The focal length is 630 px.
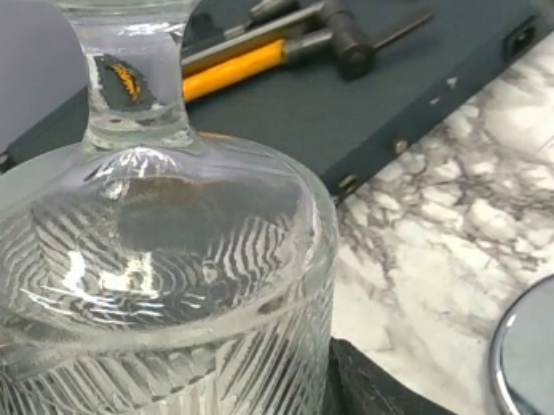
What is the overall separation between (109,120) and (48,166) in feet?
0.054

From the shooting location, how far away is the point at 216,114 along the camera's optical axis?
54.1cm

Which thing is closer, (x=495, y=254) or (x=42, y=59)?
(x=495, y=254)

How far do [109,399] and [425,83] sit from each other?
44.0 centimetres

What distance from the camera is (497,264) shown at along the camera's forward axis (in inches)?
17.00

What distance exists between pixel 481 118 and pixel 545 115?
4.4cm

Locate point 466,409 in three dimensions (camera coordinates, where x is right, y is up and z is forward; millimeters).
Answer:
(112, -120, 375)

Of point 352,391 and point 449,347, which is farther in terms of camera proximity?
point 449,347

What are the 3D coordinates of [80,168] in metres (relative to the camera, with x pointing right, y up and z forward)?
(-0.032, 0.007, 0.102)

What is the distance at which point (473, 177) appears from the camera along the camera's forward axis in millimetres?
482

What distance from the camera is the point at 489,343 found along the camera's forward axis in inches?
15.67

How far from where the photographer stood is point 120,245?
9.4 cm

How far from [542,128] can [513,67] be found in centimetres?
7.2

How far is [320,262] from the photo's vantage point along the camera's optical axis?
104 millimetres

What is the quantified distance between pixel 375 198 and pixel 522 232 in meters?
0.107

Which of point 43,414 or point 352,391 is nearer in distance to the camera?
point 43,414

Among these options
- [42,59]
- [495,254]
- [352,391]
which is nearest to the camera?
[352,391]

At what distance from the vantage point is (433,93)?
49.5 cm

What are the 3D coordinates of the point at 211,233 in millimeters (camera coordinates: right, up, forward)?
(-10, -4, 96)

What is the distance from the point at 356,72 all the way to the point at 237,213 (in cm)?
43.3

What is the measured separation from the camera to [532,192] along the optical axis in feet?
1.512

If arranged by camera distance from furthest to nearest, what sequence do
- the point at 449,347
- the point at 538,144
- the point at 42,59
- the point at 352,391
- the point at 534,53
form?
the point at 42,59
the point at 534,53
the point at 538,144
the point at 449,347
the point at 352,391

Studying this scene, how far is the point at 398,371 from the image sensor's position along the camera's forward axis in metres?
0.401
